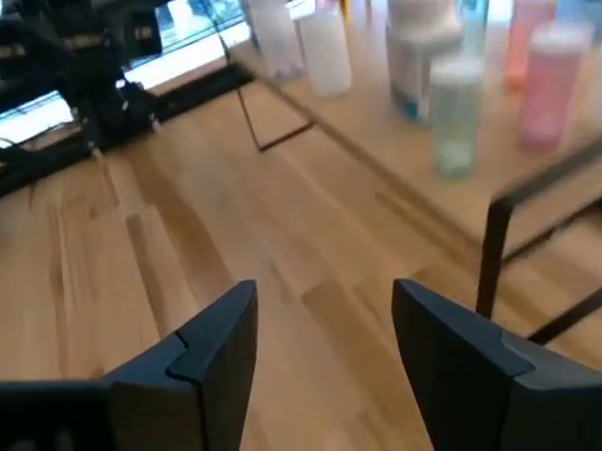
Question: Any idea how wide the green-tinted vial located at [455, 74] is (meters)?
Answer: 0.022 m.

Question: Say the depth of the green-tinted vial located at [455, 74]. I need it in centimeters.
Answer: 19.3 cm.

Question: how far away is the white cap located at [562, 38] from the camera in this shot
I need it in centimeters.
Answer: 19.3 cm.

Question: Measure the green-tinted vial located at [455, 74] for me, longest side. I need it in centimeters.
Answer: 6.5 cm.

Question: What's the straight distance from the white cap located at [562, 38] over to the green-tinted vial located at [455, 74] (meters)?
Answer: 0.054 m.

